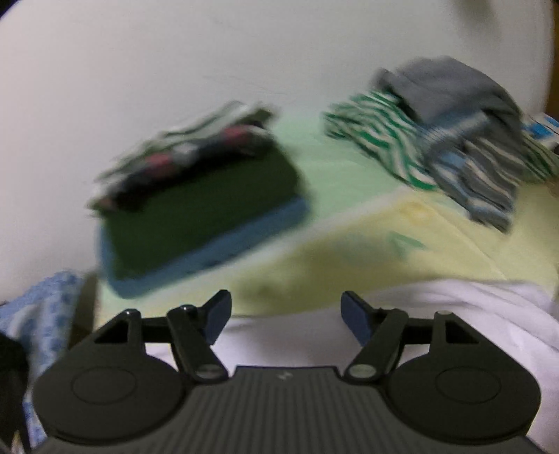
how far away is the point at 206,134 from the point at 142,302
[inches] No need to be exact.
7in.
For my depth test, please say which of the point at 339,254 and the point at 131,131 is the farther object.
The point at 131,131.
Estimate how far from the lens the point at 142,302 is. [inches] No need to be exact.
10in.
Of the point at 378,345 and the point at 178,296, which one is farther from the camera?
The point at 178,296.
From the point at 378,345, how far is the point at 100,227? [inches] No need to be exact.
11in.
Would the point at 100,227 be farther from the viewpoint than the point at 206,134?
Yes.
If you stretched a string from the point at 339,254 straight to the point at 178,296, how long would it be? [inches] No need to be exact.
6in.
